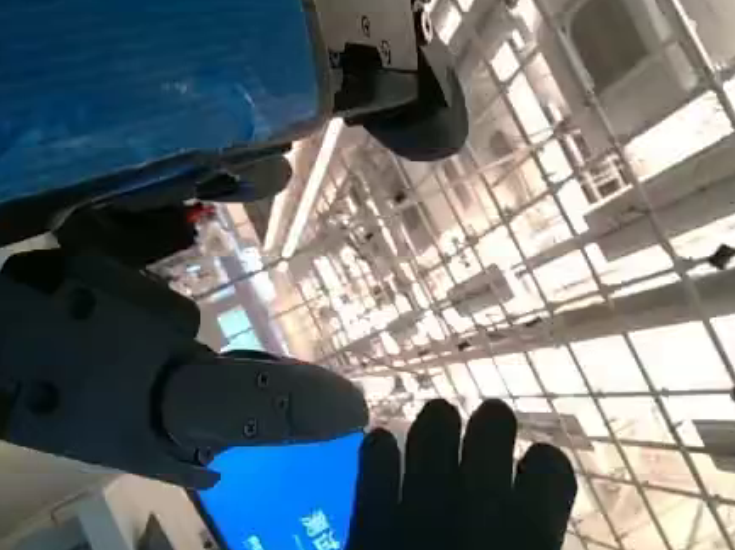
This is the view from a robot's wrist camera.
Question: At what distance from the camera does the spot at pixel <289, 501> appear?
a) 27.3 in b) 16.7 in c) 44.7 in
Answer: c)

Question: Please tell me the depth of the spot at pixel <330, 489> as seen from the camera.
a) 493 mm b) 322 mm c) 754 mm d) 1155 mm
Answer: d)

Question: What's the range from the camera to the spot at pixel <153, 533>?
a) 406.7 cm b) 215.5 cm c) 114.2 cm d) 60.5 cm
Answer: c)

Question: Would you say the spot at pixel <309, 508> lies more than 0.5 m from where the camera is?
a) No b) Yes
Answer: b)

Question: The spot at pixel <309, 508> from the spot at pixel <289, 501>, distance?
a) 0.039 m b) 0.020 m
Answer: a)

